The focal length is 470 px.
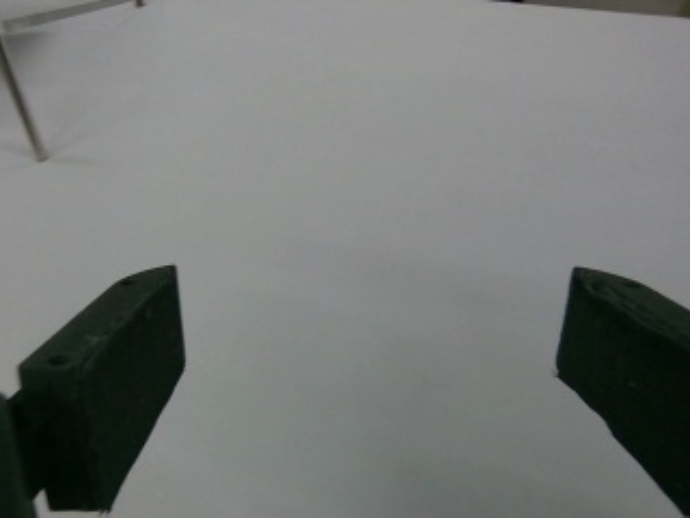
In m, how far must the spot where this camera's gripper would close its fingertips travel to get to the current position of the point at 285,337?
0.067

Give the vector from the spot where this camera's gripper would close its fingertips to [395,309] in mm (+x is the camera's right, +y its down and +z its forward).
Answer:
(14, 13, 66)

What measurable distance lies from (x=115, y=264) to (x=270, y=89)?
0.509ft

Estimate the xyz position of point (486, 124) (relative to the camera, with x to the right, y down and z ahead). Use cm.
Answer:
(7.8, -7.5, 26.3)

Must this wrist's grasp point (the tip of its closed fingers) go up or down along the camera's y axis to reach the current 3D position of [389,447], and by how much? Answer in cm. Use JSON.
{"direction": "down", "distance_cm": 5.1}

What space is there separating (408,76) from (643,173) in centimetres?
14.6

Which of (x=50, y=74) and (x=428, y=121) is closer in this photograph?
(x=428, y=121)

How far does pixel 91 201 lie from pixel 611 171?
0.833 ft

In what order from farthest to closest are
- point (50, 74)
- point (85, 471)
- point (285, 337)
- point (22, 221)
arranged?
1. point (50, 74)
2. point (22, 221)
3. point (285, 337)
4. point (85, 471)

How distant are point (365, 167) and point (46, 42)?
0.958ft

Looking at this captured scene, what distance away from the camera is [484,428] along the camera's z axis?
0.148 m

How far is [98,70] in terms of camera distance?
0.317 meters

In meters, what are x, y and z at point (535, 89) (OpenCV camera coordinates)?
(0.115, -0.103, 0.287)

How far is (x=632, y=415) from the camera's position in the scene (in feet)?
0.262

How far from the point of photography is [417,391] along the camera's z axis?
0.511ft

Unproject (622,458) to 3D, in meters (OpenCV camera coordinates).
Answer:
(0.082, 0.059, 0.141)

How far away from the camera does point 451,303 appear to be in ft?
0.591

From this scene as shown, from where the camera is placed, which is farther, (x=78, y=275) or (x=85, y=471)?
(x=78, y=275)

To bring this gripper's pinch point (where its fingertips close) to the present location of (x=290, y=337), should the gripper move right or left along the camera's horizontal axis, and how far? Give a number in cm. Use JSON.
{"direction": "left", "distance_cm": 2.5}

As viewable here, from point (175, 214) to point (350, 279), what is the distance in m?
0.090

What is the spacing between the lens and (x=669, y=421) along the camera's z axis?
0.072 m

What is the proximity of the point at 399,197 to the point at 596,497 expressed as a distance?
0.453ft

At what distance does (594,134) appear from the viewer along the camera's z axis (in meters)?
0.254

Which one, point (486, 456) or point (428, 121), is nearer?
point (486, 456)

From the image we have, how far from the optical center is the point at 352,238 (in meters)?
0.204

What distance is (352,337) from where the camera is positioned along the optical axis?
0.557 feet

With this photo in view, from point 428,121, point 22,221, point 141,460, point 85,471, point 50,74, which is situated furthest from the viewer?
point 50,74
